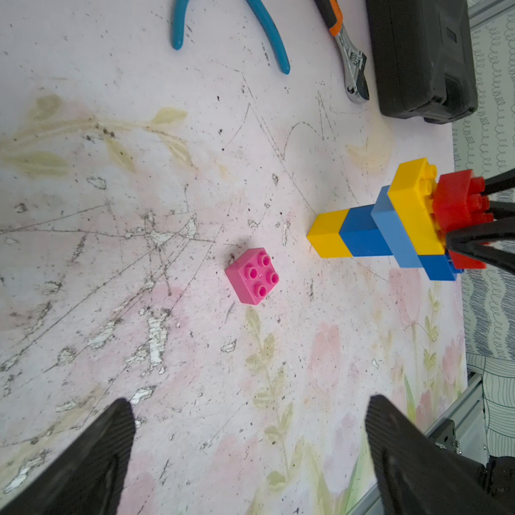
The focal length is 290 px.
Prompt: how much further forward from the gripper tips to the pink brick
No need to be exact. Answer in a sentence.
Response: Depth-wise, along the approach, the pink brick lies in front of the fingers by 13 cm.

Prompt: Distance, please: fingertips to the pliers. No need to be exact. Answer in a sentence.
Response: From the fingertips, the distance to the pliers comes to 28 cm.

